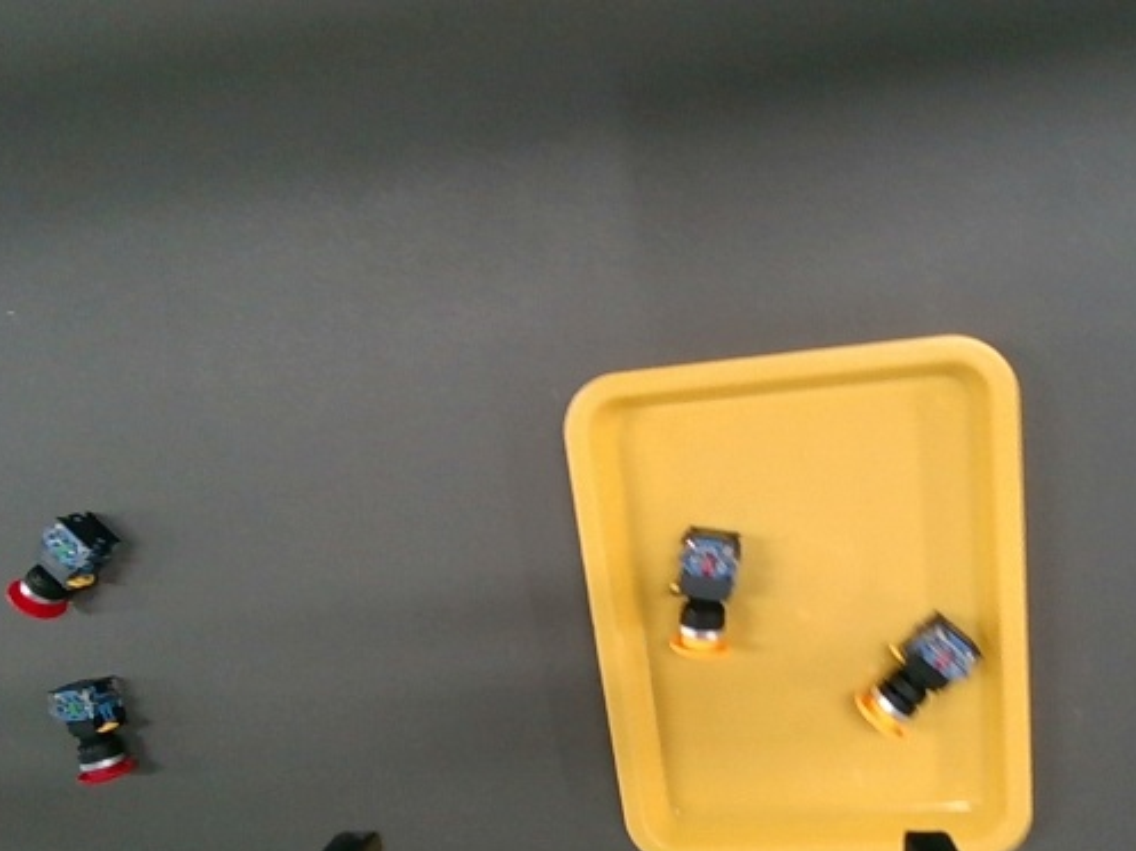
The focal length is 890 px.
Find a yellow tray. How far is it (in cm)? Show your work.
Location: (858, 467)
Opposite edges: (592, 615), (1024, 595)
Size in the image = sqrt((1024 - 592)^2 + (615 - 595)^2) = 432 px
True size: about 26.6 cm
Depth = focal length * true size / size in the image = 890 * 26.6 / 432 = 54.8 cm
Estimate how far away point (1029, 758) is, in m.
0.576
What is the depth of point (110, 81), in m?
0.562
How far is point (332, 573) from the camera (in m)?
0.623
